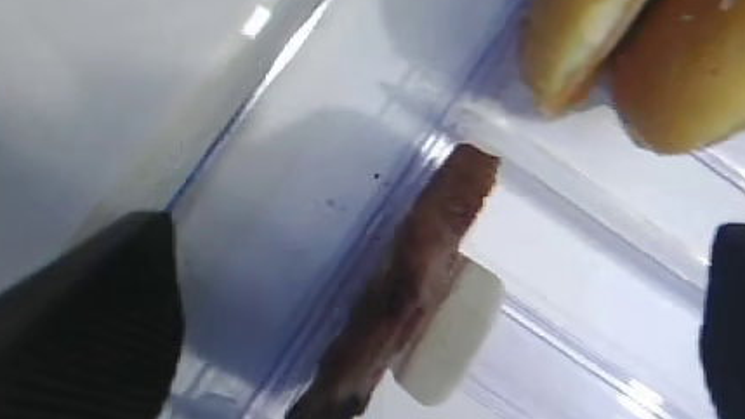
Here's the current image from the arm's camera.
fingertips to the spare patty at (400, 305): 74 millimetres
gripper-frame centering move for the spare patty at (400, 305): 11 millimetres to the left / 48 millimetres down
